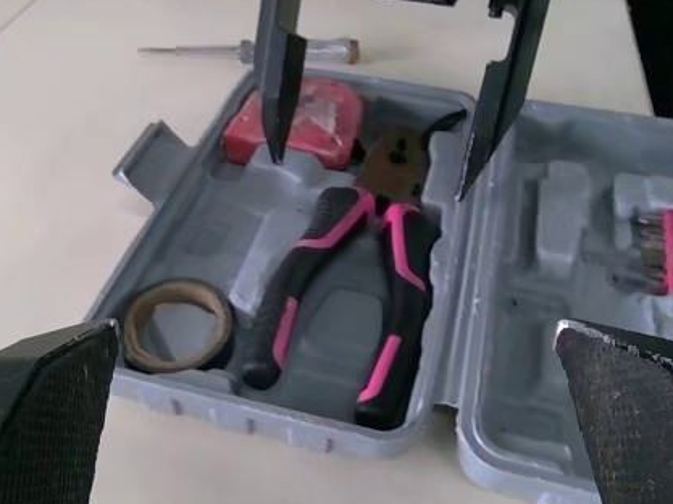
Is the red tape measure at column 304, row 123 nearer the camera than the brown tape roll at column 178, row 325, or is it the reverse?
the brown tape roll
